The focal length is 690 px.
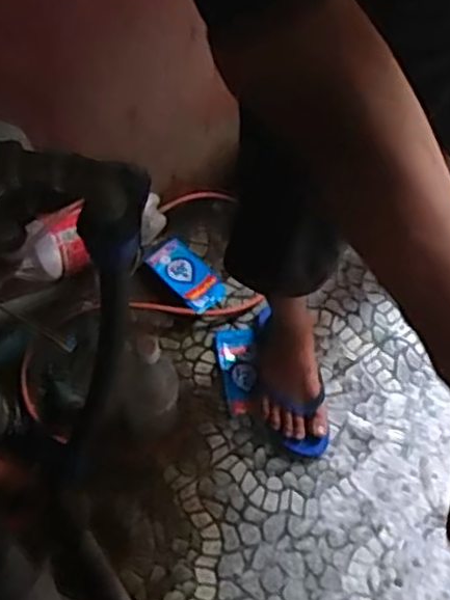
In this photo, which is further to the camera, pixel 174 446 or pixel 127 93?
pixel 174 446

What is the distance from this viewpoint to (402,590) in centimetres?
108.6

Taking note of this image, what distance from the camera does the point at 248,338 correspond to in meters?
1.237

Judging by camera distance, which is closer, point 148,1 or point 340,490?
point 148,1

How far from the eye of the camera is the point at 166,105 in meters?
1.023

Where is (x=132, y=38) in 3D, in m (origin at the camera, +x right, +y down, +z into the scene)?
(-0.120, -0.337, 0.878)

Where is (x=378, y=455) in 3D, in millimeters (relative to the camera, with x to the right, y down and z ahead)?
(253, 256, 1176)

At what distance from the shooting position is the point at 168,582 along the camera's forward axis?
1.065 meters

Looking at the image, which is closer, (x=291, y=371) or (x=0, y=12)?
(x=0, y=12)

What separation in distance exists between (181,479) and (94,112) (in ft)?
1.951

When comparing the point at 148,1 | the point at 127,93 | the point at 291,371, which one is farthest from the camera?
the point at 291,371

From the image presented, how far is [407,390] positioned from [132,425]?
0.476 metres

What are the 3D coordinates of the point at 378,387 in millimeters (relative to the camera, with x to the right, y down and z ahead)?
(264, 151, 1224)

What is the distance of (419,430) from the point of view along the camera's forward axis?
1196mm

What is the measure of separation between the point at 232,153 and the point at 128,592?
0.739 m

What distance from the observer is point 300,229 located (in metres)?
0.733

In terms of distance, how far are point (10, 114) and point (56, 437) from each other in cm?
54.0

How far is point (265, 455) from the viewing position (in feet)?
3.778

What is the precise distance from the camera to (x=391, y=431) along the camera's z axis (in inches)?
47.06

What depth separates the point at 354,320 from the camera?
1.271m

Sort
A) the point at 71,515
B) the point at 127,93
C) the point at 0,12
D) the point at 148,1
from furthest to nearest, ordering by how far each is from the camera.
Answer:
the point at 71,515 → the point at 127,93 → the point at 148,1 → the point at 0,12

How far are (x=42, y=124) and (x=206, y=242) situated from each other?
0.496m

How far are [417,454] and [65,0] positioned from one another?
0.876 meters
